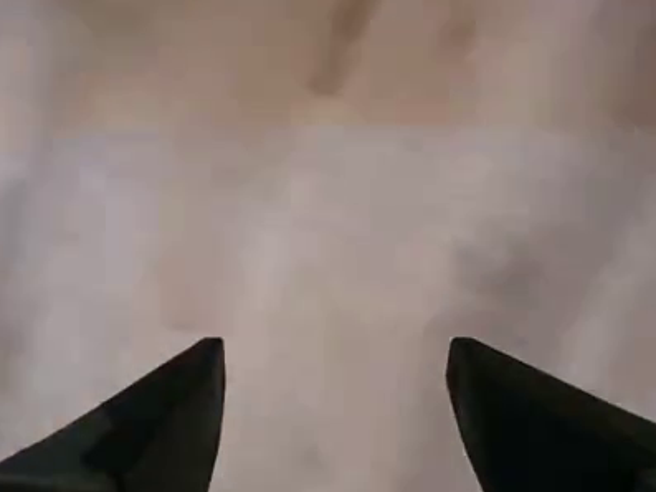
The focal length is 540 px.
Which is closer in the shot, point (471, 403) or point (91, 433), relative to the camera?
point (91, 433)

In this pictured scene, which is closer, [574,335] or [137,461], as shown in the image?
[137,461]

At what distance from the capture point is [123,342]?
30.0 cm

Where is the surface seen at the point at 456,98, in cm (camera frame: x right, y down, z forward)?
(6.6, -7.7, 28.6)

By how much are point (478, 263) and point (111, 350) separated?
0.209 m

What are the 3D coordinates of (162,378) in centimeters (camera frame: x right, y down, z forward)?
(-2.6, 2.1, 8.1)

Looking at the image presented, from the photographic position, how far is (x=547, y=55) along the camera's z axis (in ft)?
0.925

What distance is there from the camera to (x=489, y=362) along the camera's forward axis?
94mm

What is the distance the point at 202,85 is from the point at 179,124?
0.026 m

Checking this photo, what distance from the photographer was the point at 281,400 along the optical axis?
0.285m

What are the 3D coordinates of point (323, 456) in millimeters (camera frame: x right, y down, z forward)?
(-3, 112, 281)

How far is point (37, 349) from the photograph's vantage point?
30.6 cm

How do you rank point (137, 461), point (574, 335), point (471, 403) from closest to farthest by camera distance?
point (137, 461)
point (471, 403)
point (574, 335)

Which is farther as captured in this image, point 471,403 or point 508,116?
point 508,116

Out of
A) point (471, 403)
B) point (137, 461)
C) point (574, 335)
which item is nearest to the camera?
point (137, 461)

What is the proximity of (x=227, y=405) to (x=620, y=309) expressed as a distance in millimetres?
207

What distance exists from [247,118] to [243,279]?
9.1 centimetres

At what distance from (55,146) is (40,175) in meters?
0.020

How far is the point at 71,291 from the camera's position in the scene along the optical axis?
30.6cm

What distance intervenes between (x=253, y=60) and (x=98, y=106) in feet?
0.321

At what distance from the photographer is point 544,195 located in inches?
10.85

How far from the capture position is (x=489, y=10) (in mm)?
288

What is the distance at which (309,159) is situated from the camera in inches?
11.59
